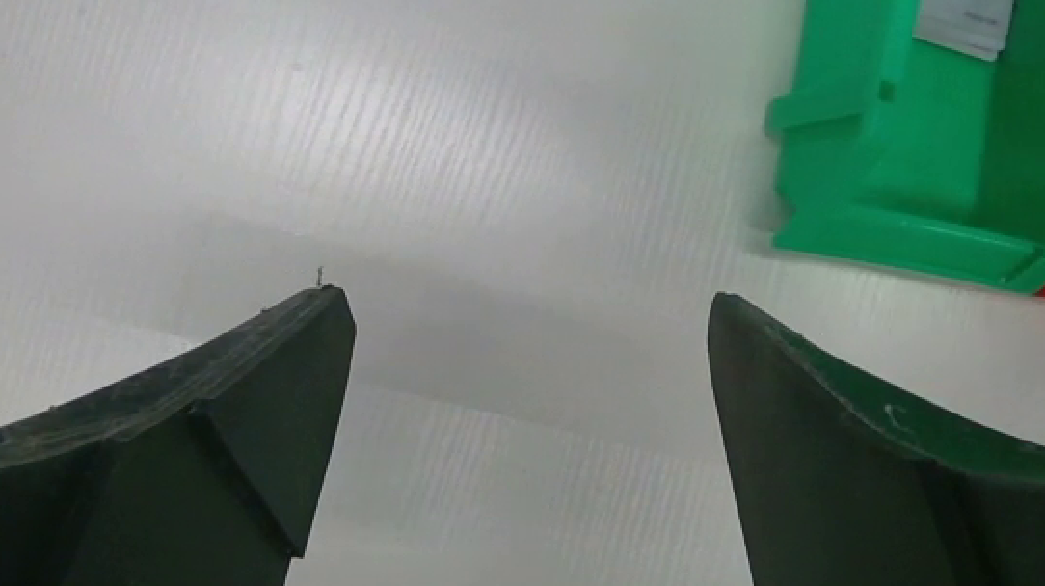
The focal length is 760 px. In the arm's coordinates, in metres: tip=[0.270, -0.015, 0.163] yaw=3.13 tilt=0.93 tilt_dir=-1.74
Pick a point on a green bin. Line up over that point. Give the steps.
Green bin: at (941, 162)
Going straight down, the gripper lands at: (463, 269)
Offset right in the picture ~ 0.213 m
Offset up in the picture ~ 0.048 m
Picture right, in the arm's axes = (cos(yaw), sin(yaw)) = (cos(3.13), sin(3.13)) = (-1.000, 0.012)
Picture up, in the arm's axes = (-sin(yaw), cos(yaw)) = (-0.012, -1.000)
Move = offset right * picture right + offset up * picture up = 0.213 * (-1.000, 0.012) + 0.048 * (-0.012, -1.000) = (-0.214, -0.045) m
Goal = tip + move = (0.270, -0.015) + (-0.214, -0.045) = (0.056, -0.060) m
Length of the move = sqrt((-0.214)**2 + (-0.045)**2) = 0.219 m
Lined up before the move (within 0.02 m)? 0.219 >= 0.02, so no
